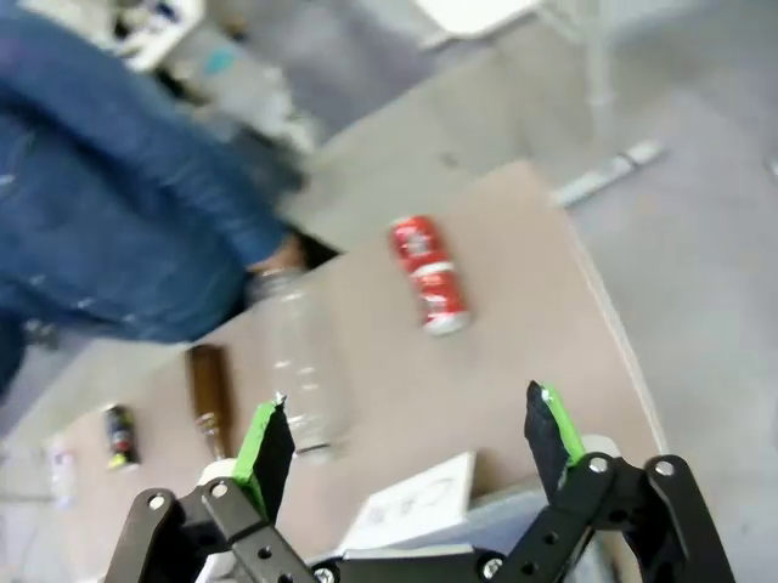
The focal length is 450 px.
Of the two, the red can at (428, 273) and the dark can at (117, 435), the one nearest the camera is the red can.
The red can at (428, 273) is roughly 4.1 centimetres across.
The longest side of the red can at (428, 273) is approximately 7.3 centimetres.
